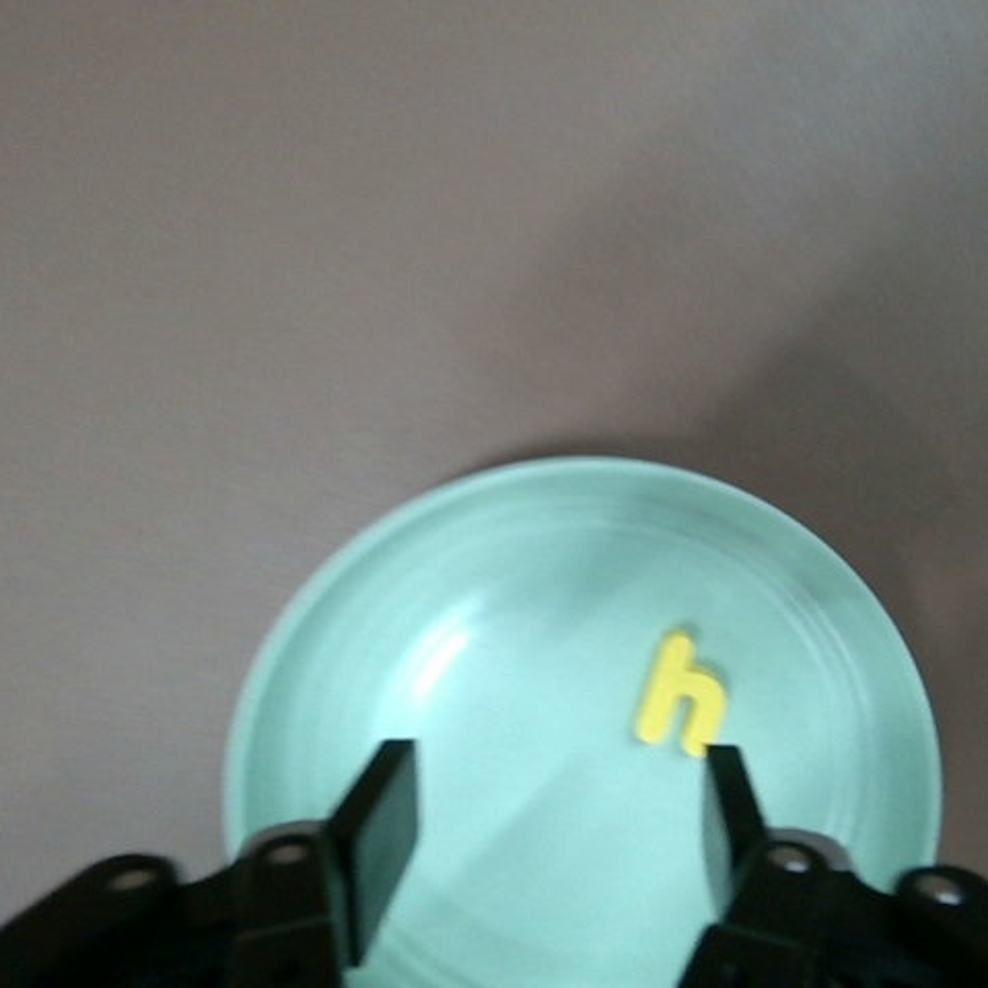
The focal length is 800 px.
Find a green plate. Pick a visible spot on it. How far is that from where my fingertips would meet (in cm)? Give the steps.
Where the fingertips would meet: pixel (559, 804), depth: about 16.4 cm
Green plate: pixel (532, 616), depth: about 23.8 cm
Forward = object depth - fingertip depth = 23.8 - 16.4 = 7.4 cm
Right of the fingertips: about -1.3 cm
Down from the fingertips: about -2.8 cm
Total distance = sqrt(forward^2 + right^2 + down^2) = sqrt(7.4^2 + (-1.3)^2 + (-2.8)^2) = 8.0 cm
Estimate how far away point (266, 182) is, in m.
0.227
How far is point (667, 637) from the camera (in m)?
0.237
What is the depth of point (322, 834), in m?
0.119
